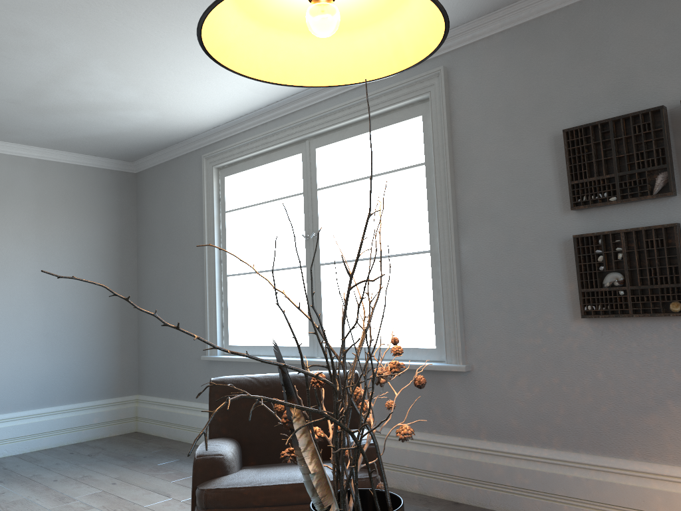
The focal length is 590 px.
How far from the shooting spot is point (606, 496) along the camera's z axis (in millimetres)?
2812

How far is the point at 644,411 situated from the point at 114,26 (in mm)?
3375

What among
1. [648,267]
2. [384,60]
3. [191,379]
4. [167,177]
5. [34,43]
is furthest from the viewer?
[167,177]

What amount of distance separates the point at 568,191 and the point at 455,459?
1.63 meters

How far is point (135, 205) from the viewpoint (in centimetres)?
618

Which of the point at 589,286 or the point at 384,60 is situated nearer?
the point at 384,60

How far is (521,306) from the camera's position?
319cm

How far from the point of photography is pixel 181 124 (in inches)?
197

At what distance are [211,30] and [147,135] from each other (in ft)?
14.2

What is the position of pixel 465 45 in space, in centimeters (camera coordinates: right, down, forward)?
(75, -122, 351)

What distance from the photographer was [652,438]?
273 cm

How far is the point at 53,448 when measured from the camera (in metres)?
5.30

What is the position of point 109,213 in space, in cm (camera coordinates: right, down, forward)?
(-234, -38, 597)

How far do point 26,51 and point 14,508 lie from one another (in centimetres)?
277

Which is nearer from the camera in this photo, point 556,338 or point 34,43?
point 556,338

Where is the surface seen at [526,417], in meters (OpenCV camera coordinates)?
(0.99, 0.89, 3.15)

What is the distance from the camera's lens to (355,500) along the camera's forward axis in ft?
3.57

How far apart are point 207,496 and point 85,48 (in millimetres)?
2673

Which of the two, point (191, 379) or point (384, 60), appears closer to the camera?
point (384, 60)

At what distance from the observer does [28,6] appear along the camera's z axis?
3030mm

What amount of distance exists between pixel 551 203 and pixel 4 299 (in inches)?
182

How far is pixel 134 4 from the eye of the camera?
305cm

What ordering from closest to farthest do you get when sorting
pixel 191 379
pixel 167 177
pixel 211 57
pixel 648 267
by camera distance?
1. pixel 211 57
2. pixel 648 267
3. pixel 191 379
4. pixel 167 177
